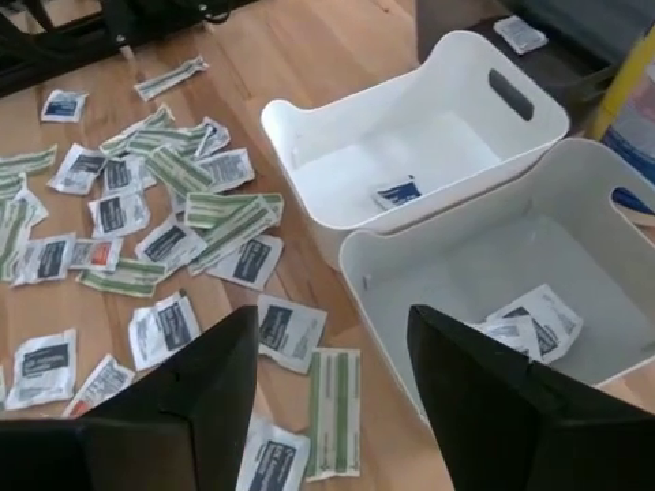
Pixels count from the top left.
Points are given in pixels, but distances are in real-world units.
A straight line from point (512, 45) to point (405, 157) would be 18.5 cm long.
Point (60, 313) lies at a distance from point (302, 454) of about 23.2 cm.
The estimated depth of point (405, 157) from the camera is 40.9 cm.
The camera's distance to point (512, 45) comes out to 46.9 cm.
